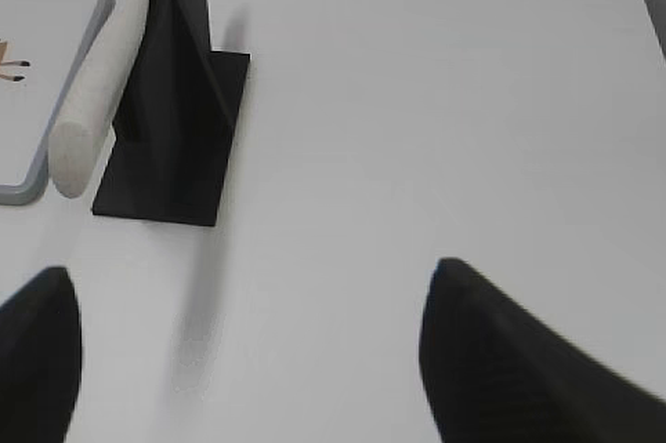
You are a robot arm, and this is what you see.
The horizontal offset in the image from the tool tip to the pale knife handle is 6.3 centimetres left.
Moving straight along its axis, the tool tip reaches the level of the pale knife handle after 16.2 centimetres.
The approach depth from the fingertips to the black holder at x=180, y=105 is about 29.0 centimetres.
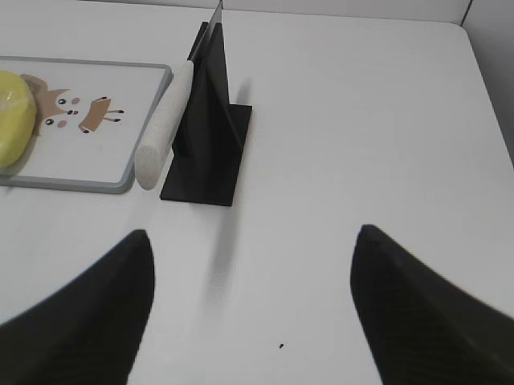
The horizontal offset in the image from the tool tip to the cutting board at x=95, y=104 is 19.5 centimetres left.
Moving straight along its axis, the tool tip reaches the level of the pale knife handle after 15.1 centimetres.
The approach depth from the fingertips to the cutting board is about 40.2 centimetres.
